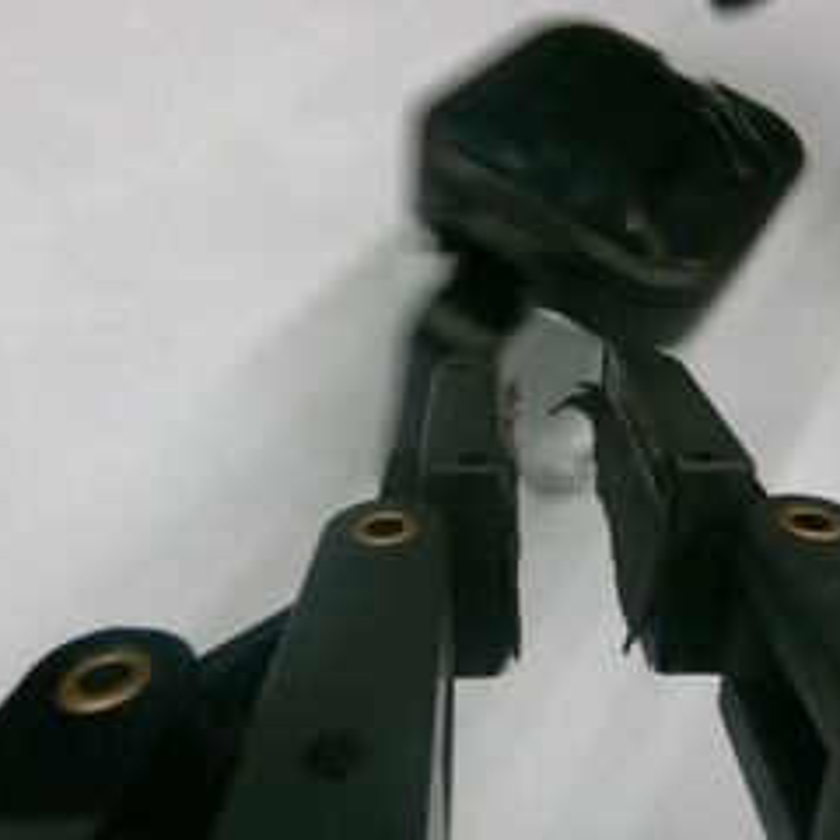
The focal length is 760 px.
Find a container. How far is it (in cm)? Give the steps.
Pixel: (607, 166)
Edge pixels: (462, 81), (739, 259)
Span in pixels = √((739 - 462)² + (259 - 81)²) = 329 px
Real span ≈ 6.8 cm
Depth = focal length · real span / span in pixels = 760 · 6.8 / 329 = 15.7 cm
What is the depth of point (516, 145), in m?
0.152
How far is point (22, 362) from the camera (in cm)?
20.9
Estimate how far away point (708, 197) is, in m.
0.155
